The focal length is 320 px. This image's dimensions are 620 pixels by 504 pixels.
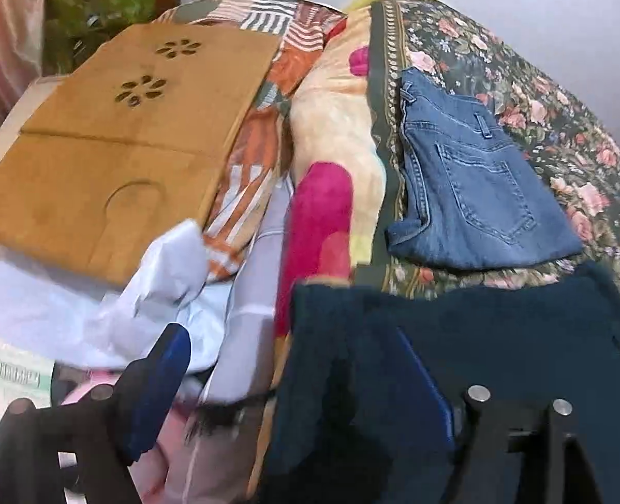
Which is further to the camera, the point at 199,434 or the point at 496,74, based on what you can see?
the point at 496,74

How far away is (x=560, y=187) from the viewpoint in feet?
1.05

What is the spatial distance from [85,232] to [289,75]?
0.49 meters

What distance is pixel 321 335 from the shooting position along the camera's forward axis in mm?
160

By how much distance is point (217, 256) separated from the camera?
0.32m

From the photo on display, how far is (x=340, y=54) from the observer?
473mm

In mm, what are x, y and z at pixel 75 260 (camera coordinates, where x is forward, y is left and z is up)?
(237, 217, -9)

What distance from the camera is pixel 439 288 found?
0.27 m

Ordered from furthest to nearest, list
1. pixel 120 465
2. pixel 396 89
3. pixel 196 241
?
pixel 396 89
pixel 196 241
pixel 120 465

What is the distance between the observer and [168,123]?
328 millimetres

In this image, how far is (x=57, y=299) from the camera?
0.937ft

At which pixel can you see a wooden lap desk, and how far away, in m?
(123, 139), 0.305 m

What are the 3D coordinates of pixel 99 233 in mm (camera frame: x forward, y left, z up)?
(253, 198, 16)

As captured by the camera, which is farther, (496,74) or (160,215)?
(496,74)

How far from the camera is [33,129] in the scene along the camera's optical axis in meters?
0.29

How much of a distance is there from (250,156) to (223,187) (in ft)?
0.18

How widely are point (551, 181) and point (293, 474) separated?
0.45 metres

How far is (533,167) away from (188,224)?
17.70 inches
